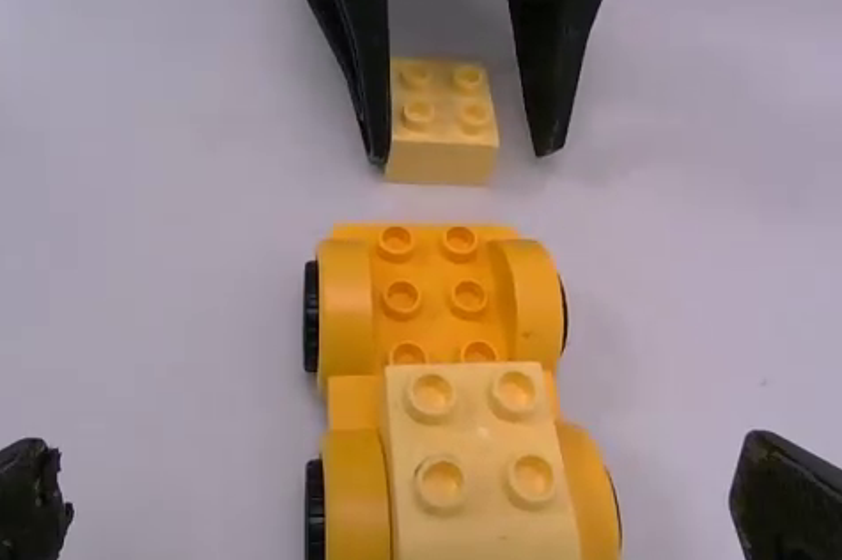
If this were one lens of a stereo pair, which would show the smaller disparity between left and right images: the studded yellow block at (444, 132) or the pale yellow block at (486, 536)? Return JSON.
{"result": "the studded yellow block"}
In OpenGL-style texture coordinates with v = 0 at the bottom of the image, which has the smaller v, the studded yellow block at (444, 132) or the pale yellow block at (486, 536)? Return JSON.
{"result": "the pale yellow block"}
